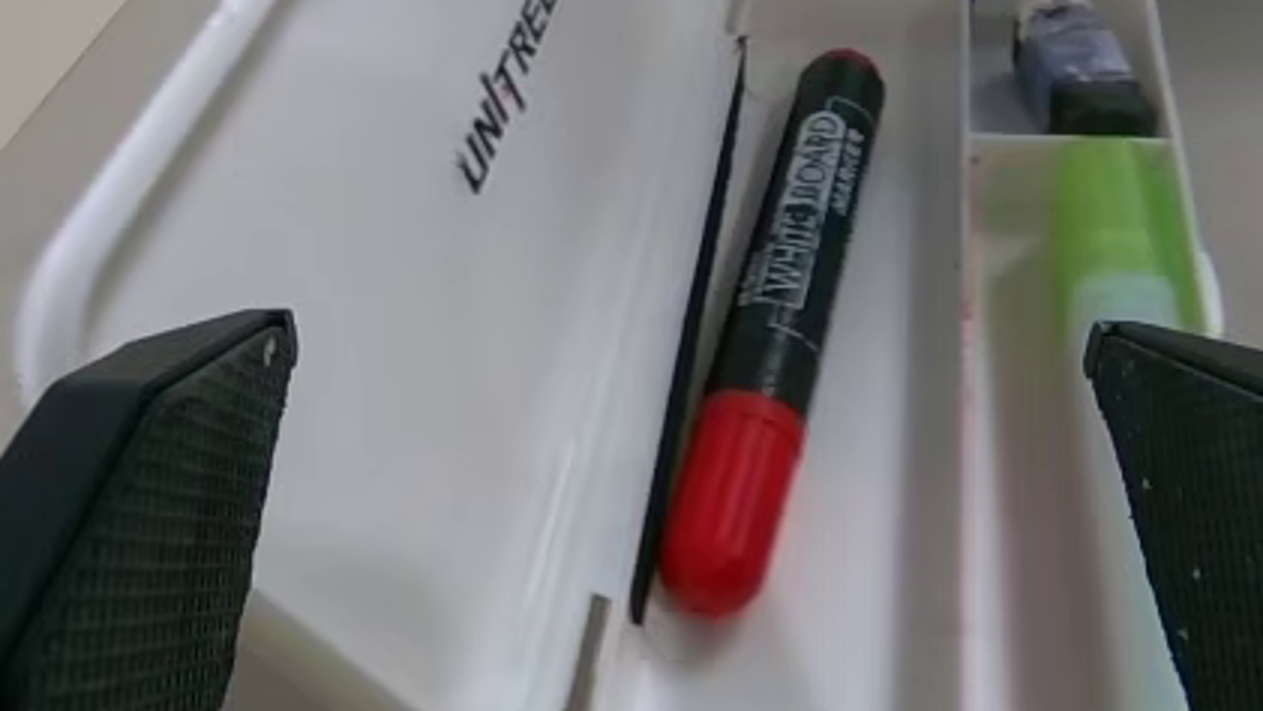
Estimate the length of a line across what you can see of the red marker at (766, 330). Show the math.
Physical size ≈ 1.6 cm
Edge pixels: (728, 319), (820, 346)
Size in the image = √((820 − 728)² + (346 − 319)²) = 96 px
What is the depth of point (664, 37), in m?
0.248
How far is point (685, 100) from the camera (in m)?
0.243
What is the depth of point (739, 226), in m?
0.223
